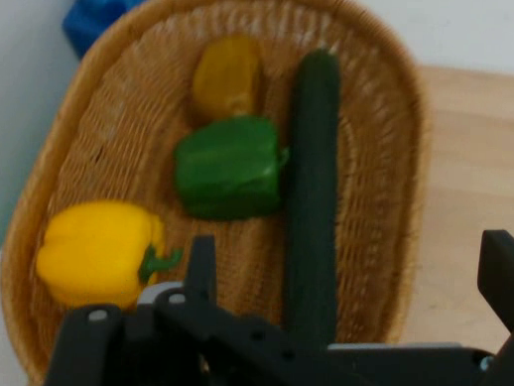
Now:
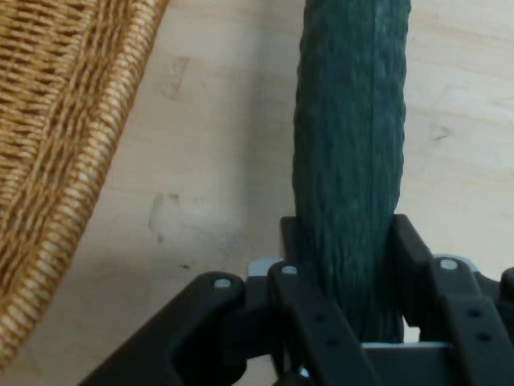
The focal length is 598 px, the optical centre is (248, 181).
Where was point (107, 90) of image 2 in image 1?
[411, 222]
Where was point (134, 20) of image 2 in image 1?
[417, 185]
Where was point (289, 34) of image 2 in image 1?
[471, 164]
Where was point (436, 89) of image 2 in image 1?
out of view
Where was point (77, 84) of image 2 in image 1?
[357, 206]
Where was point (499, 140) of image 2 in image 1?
out of view
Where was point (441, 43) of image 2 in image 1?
out of view
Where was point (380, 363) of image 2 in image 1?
on the gripper
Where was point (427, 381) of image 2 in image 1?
on the gripper
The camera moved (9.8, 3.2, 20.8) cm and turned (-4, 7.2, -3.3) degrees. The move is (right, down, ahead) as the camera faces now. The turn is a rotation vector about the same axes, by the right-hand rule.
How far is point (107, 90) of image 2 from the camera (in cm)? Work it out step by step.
In image 1: (411, 222)
Lens distortion: small
Without the rotation = (411, 222) rotated by (4, -7.2, 3.3) degrees = (331, 187)
Disparity in x = 331 - 107 = 224 px
Pixels from centre = 331 - 248 = 83 px
Depth = (focal length * move right - pixels from centre * move ahead) / disparity = (598 * 9.8 - 83 * 20.8) / 224 = (5860.4 - 1726.4) / 224 = 4134 / 224 = 18.5 cm
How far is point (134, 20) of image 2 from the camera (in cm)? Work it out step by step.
In image 1: (417, 185)
Lens distortion: small
Without the rotation = (417, 185) rotated by (4, -7.2, 3.3) degrees = (339, 151)
Disparity in x = 339 - 134 = 205 px
Pixels from centre = 339 - 248 = 91 px
Depth = (focal length * move right - pixels from centre * move ahead) / disparity = (598 * 9.8 - 91 * 20.8) / 205 = (5860.4 - 1892.8) / 205 = 3967.6 / 205 = 19.4 cm
